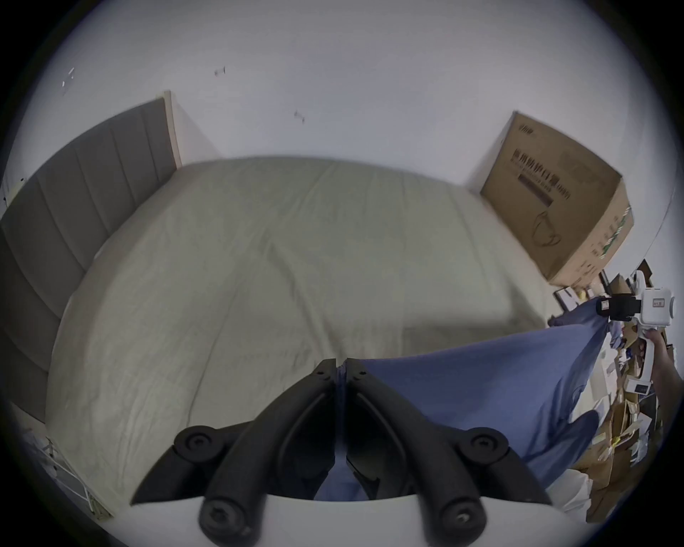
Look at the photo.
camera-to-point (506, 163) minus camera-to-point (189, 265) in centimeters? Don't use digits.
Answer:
Thirty-two centimetres
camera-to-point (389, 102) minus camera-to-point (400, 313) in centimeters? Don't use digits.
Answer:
Twenty-five centimetres
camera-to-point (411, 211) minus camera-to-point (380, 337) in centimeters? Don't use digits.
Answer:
Twenty-five centimetres
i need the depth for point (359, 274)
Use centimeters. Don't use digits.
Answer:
Thirty-six centimetres
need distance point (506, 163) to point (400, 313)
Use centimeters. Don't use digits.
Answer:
Ninety-four centimetres
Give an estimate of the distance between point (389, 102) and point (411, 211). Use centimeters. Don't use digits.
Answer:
Forty-seven centimetres
